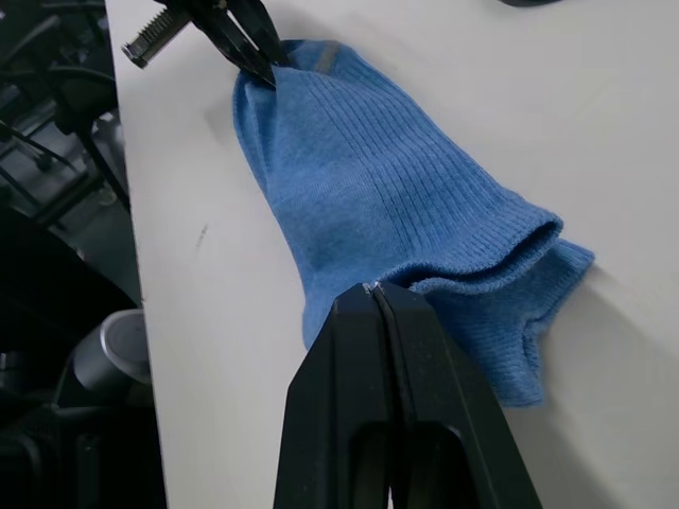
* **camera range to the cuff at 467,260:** 4.0 inches
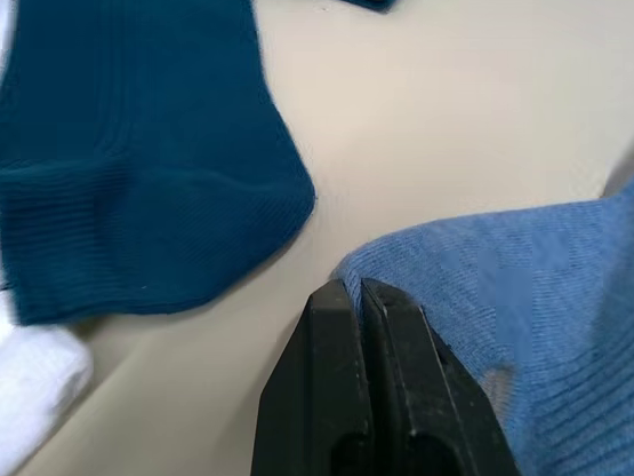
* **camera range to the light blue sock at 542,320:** 3.9 inches
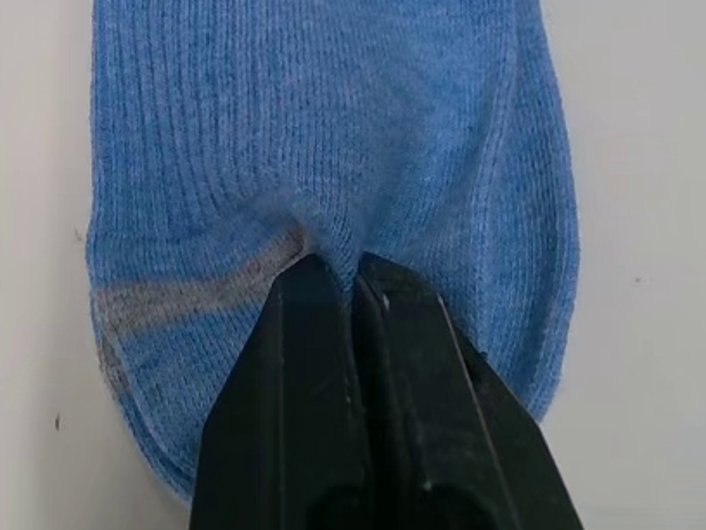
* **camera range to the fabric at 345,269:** 3.6 inches
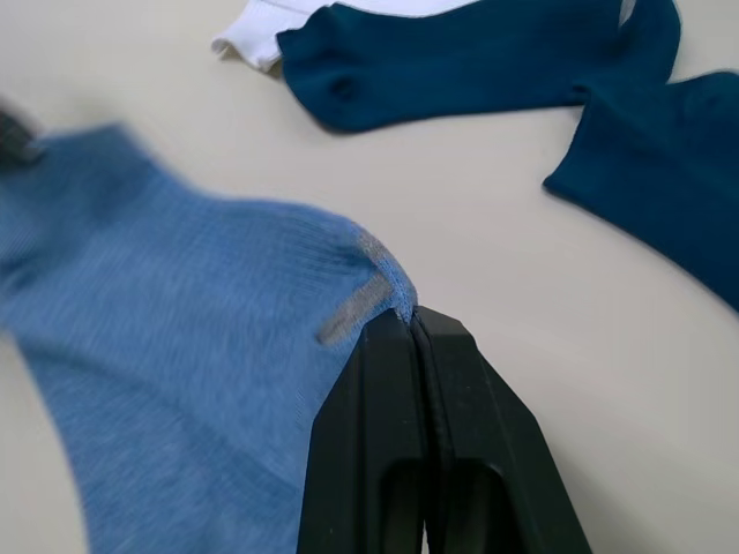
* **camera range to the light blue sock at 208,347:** 6.5 inches
